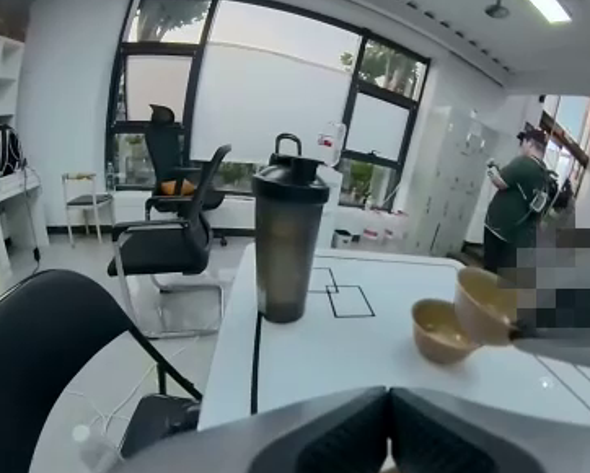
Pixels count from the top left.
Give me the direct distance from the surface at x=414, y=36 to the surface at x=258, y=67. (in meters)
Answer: Roughly 1.843 m in a straight line.
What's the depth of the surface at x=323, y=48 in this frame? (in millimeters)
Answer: Somewhere near 2506 mm.
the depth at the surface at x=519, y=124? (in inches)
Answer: It's roughly 103.9 in from the lens.
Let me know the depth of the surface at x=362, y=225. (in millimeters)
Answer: Around 2839 mm.
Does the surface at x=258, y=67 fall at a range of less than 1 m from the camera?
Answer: No.
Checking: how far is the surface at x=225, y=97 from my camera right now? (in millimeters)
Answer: About 2611 mm.
